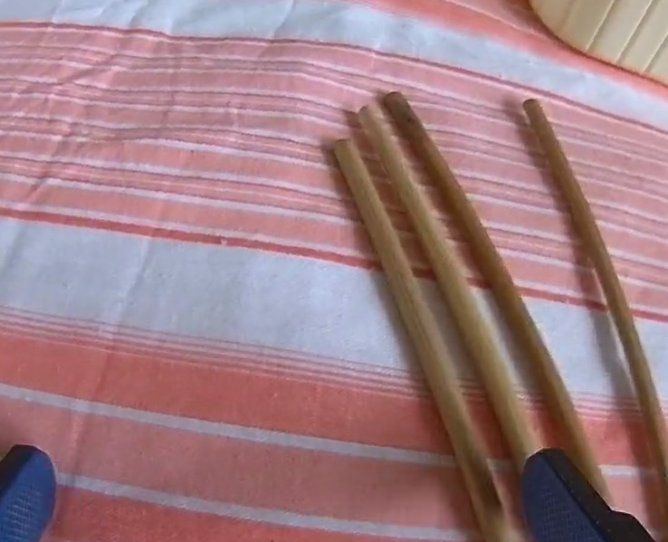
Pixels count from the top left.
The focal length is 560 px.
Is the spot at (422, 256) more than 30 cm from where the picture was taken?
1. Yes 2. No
2

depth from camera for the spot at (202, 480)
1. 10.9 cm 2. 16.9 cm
1

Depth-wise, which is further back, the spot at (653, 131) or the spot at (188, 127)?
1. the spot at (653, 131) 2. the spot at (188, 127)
1

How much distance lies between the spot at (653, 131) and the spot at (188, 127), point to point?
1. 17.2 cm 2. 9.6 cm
1

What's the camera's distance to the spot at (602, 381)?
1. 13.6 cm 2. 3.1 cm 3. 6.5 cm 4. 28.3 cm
1

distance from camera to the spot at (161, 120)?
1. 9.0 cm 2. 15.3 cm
2

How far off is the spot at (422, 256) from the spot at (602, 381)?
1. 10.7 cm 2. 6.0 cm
2

